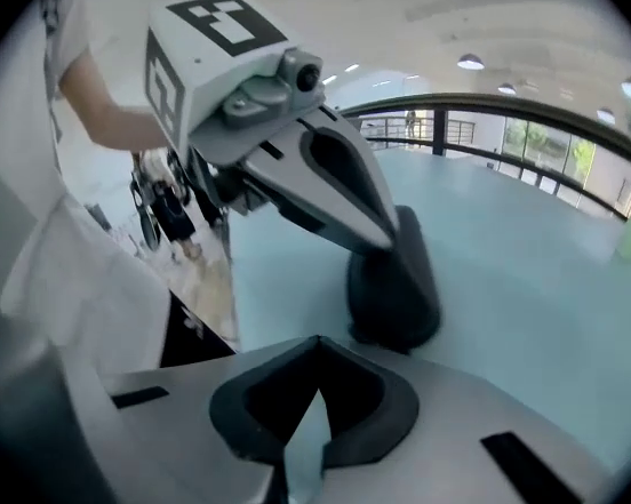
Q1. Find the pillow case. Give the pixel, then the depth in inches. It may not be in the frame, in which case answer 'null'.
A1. null

